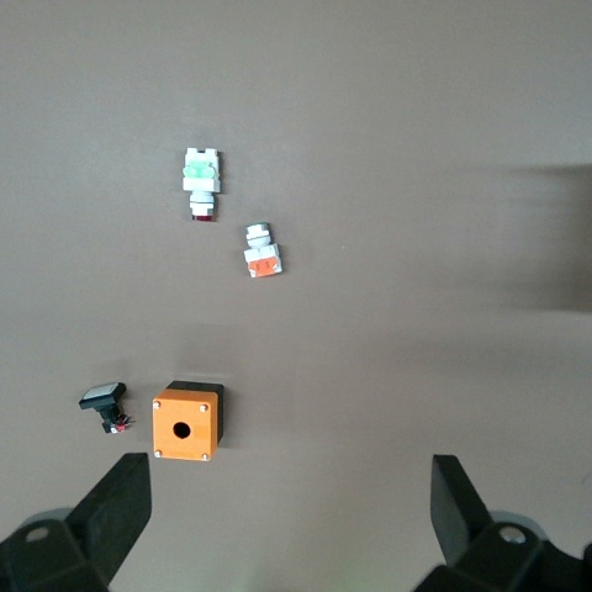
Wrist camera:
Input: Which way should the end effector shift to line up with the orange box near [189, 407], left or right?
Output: Looks like left.
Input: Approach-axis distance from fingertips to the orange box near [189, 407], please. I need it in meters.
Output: Approximately 0.402 m.
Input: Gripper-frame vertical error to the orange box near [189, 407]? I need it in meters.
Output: Move 0.101 m down.
